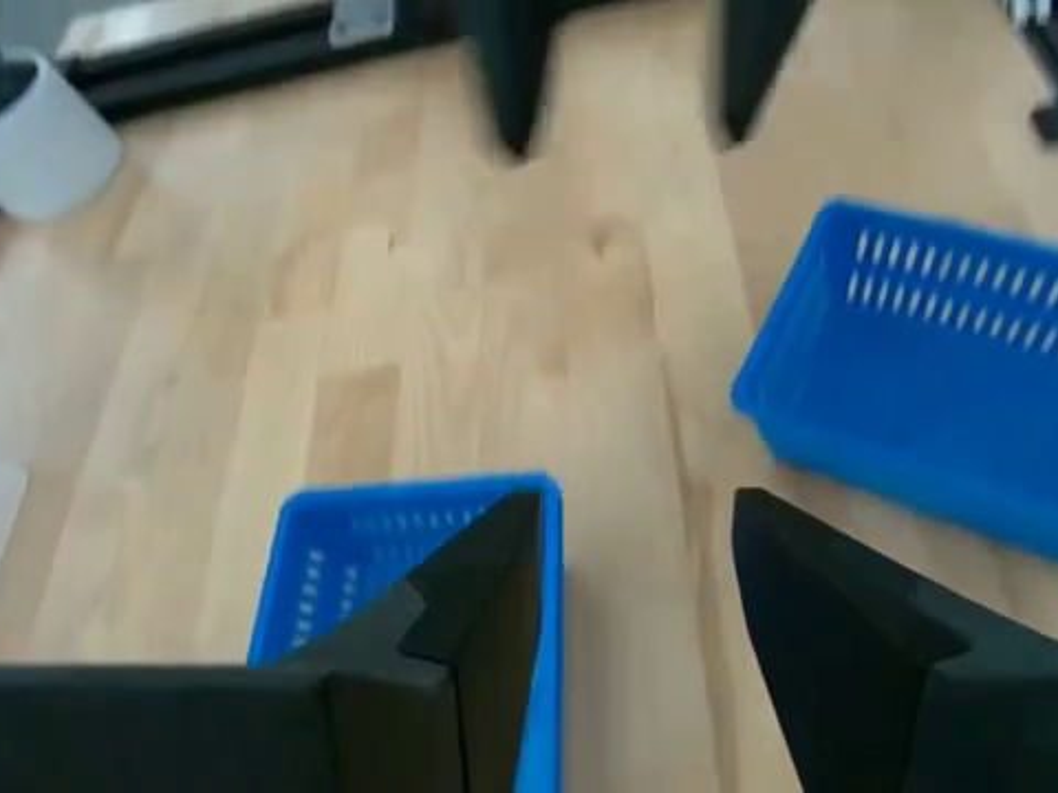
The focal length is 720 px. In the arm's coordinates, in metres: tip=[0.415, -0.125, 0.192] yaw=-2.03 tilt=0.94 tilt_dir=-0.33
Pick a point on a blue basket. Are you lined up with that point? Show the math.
Blue basket: pixel (988, 373)
Going straight down, the gripper lands at: (690, 730)
Gap right in the picture ≈ 0.144 m
Gap up in the picture ≈ 0.136 m
Picture right, in the arm's axes = (cos(yaw), sin(yaw)) = (cos(-2.03), sin(-2.03)) = (-0.443, -0.896)
Picture up, in the arm's axes = (-sin(yaw), cos(yaw)) = (0.896, -0.443)
Move = gap right × picture right + gap up × picture up = 0.144 × (-0.443, -0.896) + 0.136 × (0.896, -0.443) = (0.058, -0.189) m
Target = tip + move = (0.415, -0.125) + (0.058, -0.189) = (0.473, -0.314) m
Distance to move = √(0.058² + (-0.189)²) = 0.198 m
Lined up (within 0.02 m)? 0.198 ≥ 0.02, so no
